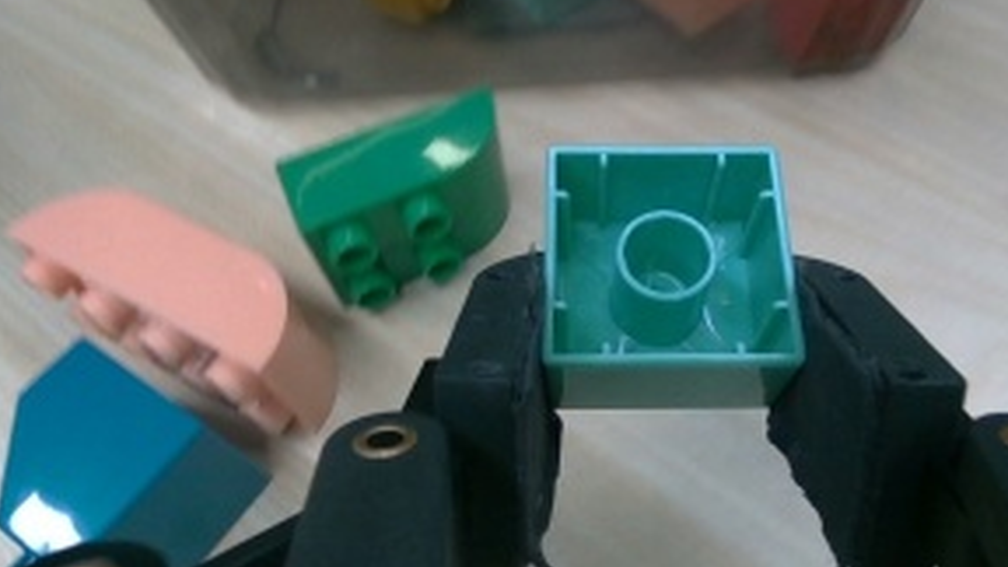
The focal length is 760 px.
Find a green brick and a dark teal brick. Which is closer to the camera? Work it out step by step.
Green brick: at (397, 204), depth ≈ 15.4 cm
Dark teal brick: at (103, 460), depth ≈ 12.3 cm
Depths: 12.3 < 15.4
Answer: dark teal brick
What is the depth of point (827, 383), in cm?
8.0
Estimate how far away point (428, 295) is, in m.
0.175
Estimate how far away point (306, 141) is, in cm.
20.0
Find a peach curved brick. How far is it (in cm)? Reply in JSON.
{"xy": [173, 295], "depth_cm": 13.9}
